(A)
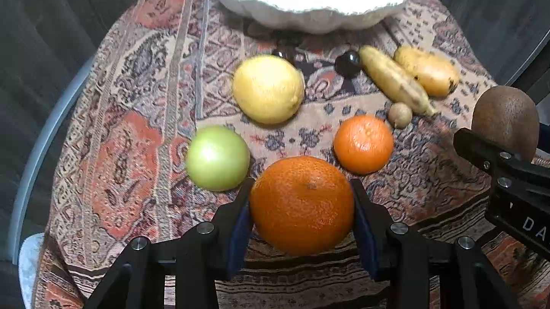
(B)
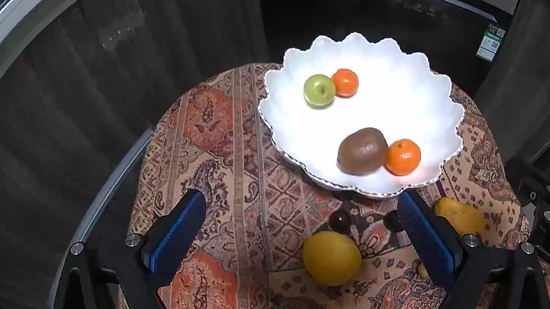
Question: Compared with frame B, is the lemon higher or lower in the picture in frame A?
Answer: higher

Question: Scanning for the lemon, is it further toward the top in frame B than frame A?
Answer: no

